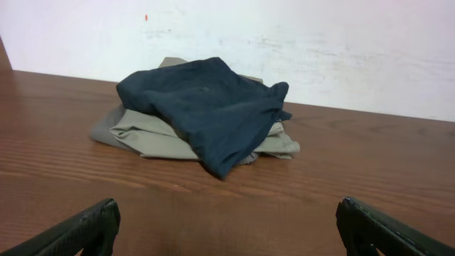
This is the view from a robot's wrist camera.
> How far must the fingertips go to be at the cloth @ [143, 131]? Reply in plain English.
The gap from the gripper tips to the cloth @ [143, 131] is around 30 cm.
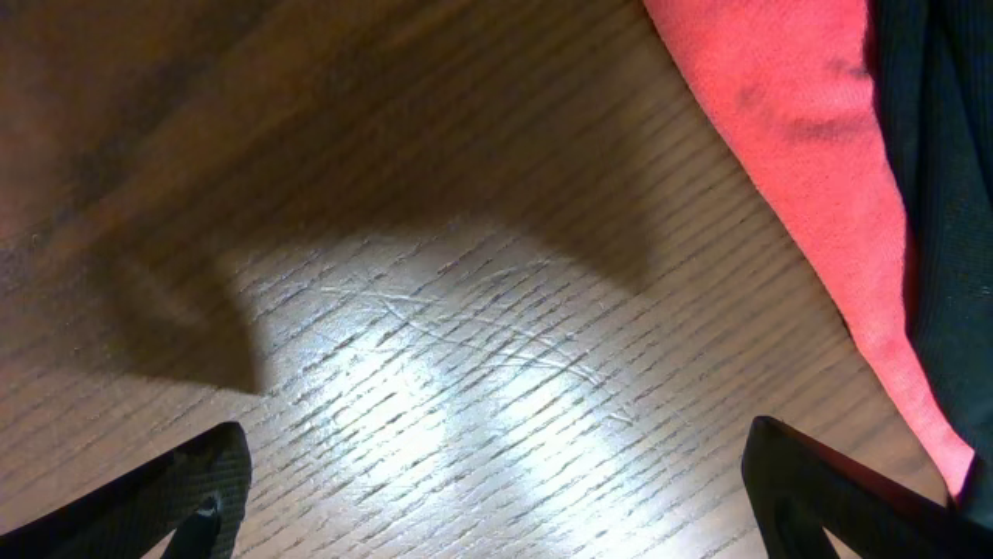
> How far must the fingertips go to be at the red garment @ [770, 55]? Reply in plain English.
The gap from the gripper tips to the red garment @ [770, 55] is around 10 cm.
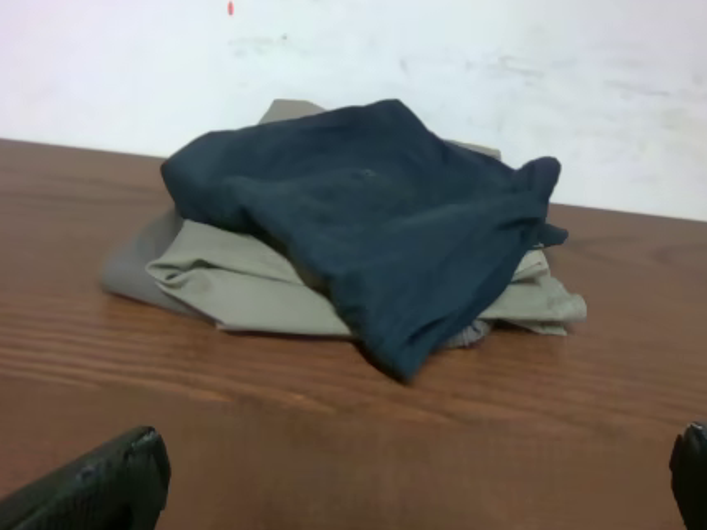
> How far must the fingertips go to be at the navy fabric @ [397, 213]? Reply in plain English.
The gap from the gripper tips to the navy fabric @ [397, 213] is around 31 cm.
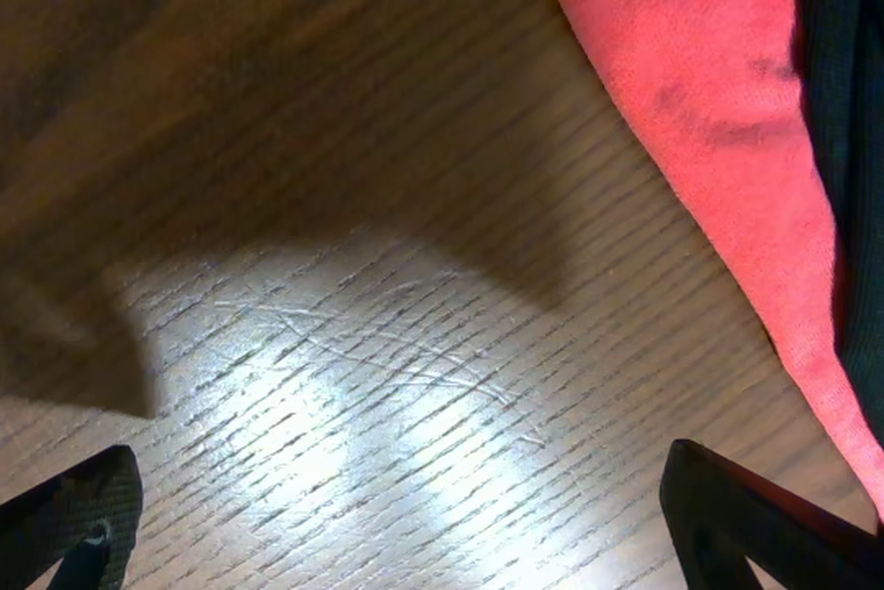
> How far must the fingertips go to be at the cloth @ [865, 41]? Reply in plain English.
The gap from the gripper tips to the cloth @ [865, 41] is around 12 cm.
